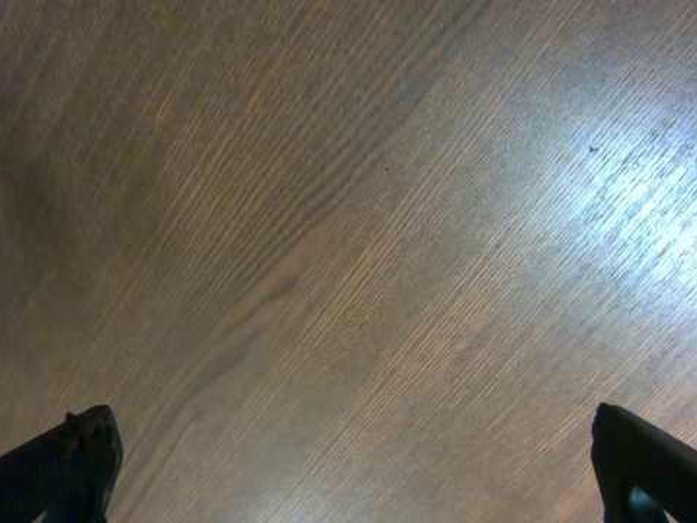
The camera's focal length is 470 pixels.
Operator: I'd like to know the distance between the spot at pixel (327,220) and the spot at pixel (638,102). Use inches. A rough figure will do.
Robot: Roughly 6 inches
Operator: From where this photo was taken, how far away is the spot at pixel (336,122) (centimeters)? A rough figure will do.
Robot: Roughly 22 centimeters
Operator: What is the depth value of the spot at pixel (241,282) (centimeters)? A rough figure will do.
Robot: Roughly 24 centimeters
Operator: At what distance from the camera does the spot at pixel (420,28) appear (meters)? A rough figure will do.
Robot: Roughly 0.21 meters
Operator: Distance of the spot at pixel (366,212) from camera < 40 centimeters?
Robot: Yes
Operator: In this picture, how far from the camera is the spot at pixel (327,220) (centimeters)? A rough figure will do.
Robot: Roughly 23 centimeters
